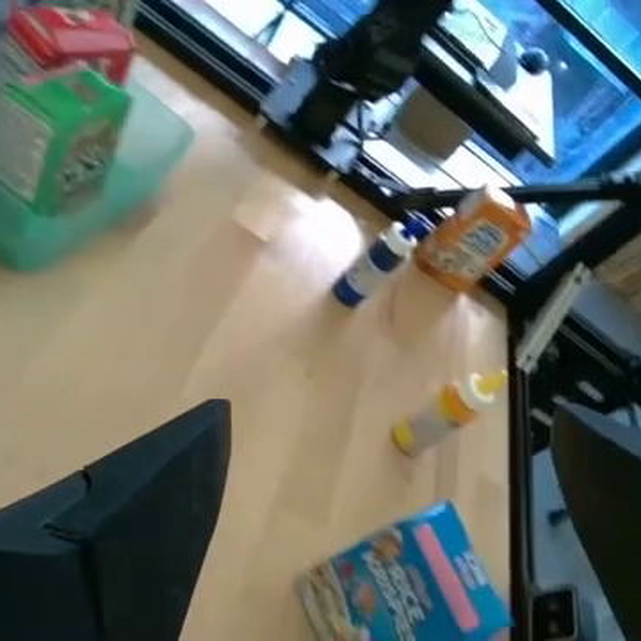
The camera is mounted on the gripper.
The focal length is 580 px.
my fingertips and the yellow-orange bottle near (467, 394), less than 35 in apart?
Yes
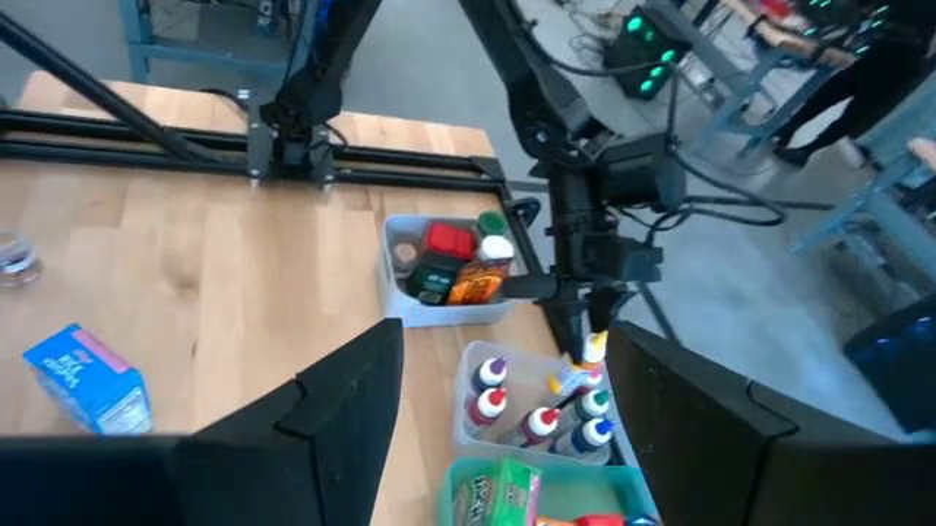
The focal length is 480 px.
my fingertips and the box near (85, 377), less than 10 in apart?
No
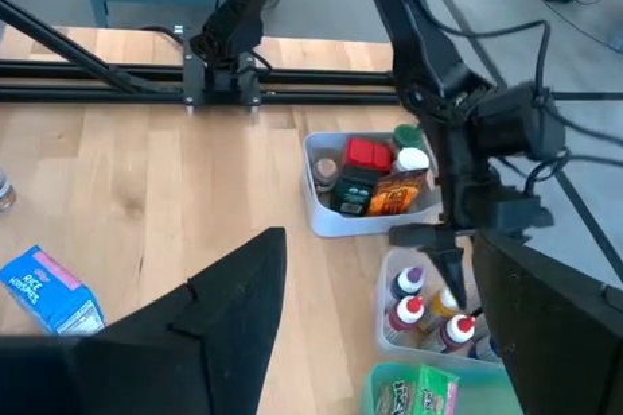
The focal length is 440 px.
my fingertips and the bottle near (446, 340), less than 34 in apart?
Yes
